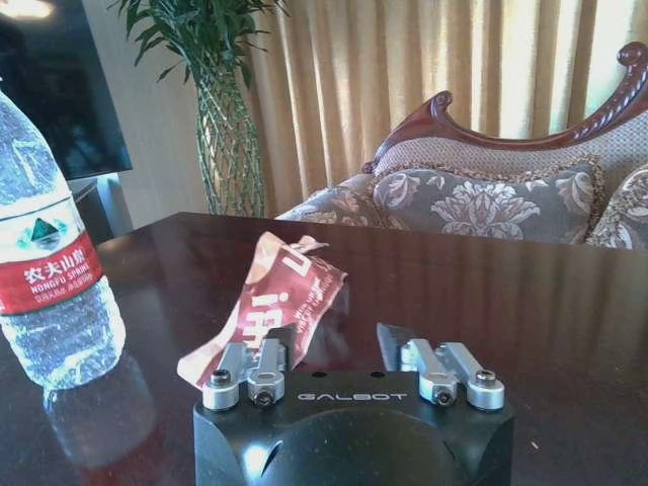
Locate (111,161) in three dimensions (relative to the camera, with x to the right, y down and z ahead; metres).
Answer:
(-1.084, -0.442, 2.058)

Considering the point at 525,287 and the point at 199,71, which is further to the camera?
the point at 199,71

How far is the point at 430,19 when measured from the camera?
1876 millimetres

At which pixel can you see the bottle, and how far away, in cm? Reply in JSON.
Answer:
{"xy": [51, 274], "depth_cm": 23.0}

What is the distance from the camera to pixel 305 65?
2.31 meters

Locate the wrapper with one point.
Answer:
(278, 293)

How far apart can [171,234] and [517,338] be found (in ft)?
1.48

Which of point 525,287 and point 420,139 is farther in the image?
point 420,139

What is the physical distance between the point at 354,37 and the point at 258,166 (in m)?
0.86

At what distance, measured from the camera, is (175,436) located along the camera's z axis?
213 millimetres

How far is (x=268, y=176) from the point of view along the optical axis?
2717mm

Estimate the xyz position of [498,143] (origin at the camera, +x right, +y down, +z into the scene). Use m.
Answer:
(0.650, -0.373, 1.431)

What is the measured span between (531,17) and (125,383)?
6.671ft

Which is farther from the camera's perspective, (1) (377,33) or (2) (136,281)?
(1) (377,33)

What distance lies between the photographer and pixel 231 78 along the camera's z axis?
1858 mm

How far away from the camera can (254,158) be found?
6.524 ft

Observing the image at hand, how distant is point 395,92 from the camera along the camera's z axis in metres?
2.10

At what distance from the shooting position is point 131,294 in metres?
0.39

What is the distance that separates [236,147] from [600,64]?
1.61 metres
